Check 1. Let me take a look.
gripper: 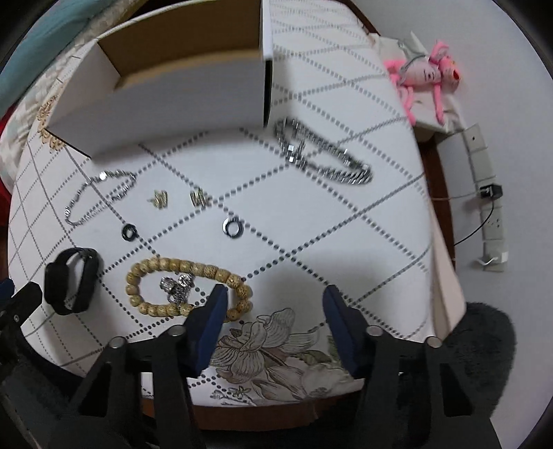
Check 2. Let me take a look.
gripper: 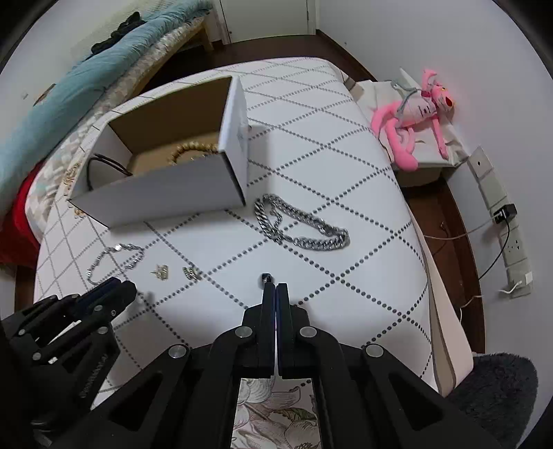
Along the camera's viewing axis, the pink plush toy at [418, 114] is 19 inches out.
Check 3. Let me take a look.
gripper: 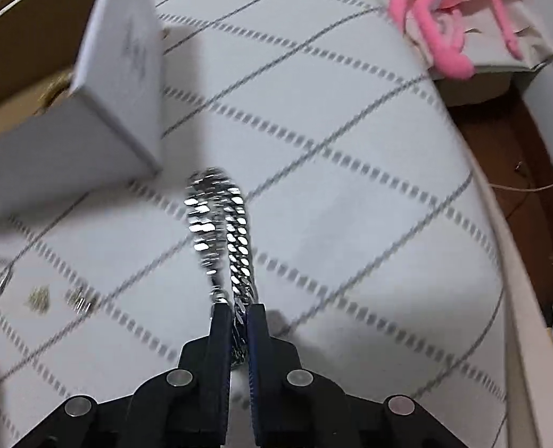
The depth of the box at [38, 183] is 5 inches.
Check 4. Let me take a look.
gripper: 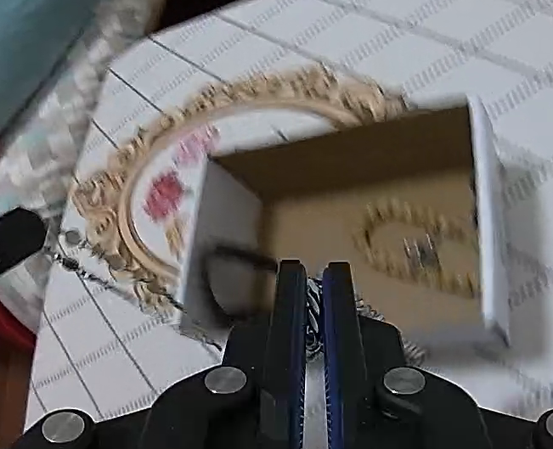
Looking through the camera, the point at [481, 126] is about 10 inches away.
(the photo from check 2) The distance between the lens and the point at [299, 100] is 10 inches.
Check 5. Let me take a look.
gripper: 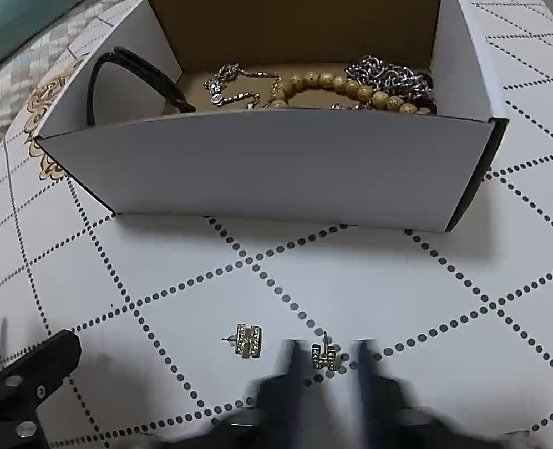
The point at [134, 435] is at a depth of 5 inches.
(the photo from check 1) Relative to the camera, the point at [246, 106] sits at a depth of 5 inches.
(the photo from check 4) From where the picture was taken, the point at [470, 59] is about 14 inches away.
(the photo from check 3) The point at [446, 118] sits 6 inches from the camera.
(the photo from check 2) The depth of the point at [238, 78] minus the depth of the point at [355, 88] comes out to -8 inches.
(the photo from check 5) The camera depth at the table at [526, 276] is 5 inches.
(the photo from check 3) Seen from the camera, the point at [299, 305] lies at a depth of 5 inches.
